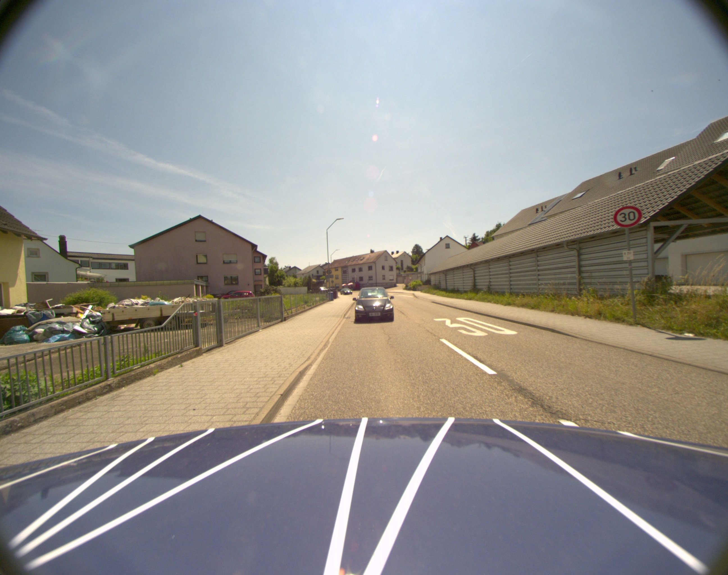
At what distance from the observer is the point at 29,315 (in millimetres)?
9502

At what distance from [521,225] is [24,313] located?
147 feet

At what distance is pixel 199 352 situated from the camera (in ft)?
19.8

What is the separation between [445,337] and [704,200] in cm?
1161

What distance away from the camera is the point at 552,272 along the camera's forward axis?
12.5m

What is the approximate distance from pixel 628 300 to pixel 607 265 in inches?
85.3

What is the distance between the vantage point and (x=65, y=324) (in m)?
9.69

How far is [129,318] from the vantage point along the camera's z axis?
10.3 meters

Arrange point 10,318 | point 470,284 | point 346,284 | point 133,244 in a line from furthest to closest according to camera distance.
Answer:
point 346,284, point 133,244, point 470,284, point 10,318

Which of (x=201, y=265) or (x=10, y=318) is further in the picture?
(x=201, y=265)

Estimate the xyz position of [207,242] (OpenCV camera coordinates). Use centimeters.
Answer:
(-2040, -617, 3305)

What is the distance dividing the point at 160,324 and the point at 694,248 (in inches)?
1269

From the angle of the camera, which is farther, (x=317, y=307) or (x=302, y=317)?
(x=317, y=307)

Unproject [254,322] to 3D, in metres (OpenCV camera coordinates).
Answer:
(-3.99, 1.14, 9.16)

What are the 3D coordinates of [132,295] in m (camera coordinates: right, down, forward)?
(-20.44, 0.47, 22.39)

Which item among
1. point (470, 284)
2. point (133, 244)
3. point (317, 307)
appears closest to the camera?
point (317, 307)

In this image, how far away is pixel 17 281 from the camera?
10.9m

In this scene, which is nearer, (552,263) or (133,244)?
(552,263)

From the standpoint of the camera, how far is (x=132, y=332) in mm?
11391

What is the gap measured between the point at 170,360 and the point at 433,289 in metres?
30.2

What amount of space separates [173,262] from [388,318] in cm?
3170

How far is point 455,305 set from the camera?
54.6 ft

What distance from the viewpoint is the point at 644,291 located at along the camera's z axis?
7836 millimetres
